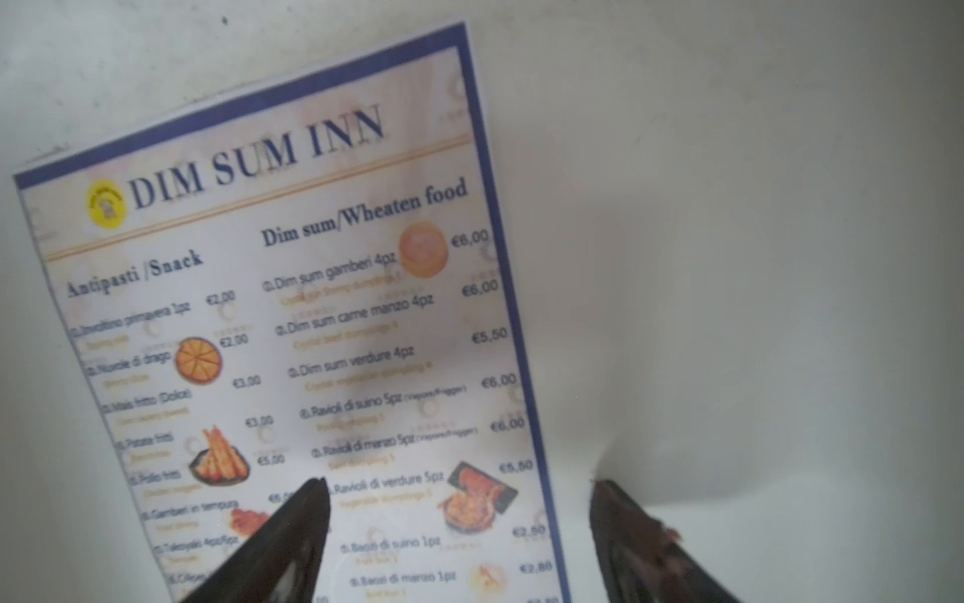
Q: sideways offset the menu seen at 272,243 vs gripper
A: 5.2 centimeters left
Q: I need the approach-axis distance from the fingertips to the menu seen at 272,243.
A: 2.5 centimeters
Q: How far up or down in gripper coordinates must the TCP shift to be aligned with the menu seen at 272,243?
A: 6.0 centimeters up
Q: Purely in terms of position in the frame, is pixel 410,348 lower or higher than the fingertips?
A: higher
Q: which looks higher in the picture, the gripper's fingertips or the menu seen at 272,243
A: the menu seen at 272,243
